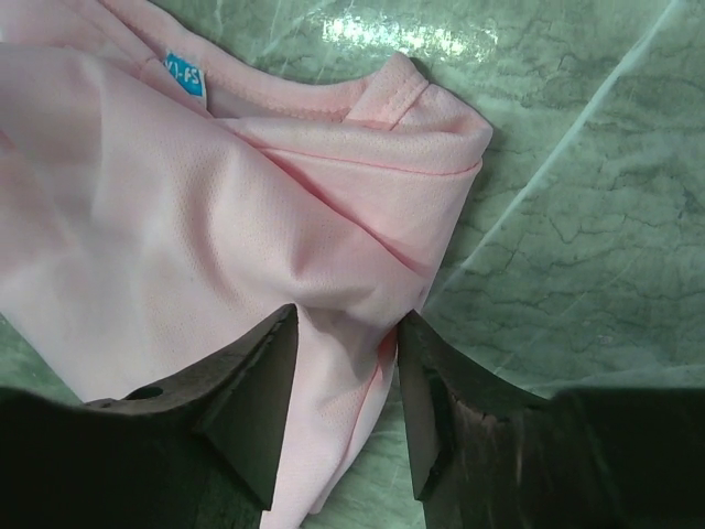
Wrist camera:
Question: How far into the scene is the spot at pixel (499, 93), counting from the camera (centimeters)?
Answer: I'd say 12.8 centimeters.

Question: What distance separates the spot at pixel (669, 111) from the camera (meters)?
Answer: 0.112 meters from the camera.

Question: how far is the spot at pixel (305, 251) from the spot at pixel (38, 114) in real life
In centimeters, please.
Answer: They're about 13.3 centimeters apart.

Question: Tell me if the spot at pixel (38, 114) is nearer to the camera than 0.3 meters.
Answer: yep

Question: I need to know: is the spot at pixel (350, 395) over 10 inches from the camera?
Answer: nope

